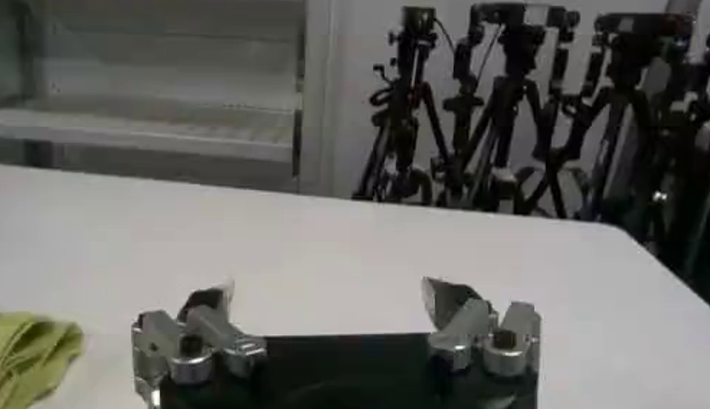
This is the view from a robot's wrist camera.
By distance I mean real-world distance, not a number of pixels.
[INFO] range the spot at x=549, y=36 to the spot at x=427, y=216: 1002mm
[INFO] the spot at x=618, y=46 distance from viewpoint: 1194mm
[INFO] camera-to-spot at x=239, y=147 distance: 1104mm
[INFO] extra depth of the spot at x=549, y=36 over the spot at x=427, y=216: 743mm
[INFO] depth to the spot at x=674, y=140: 1204mm
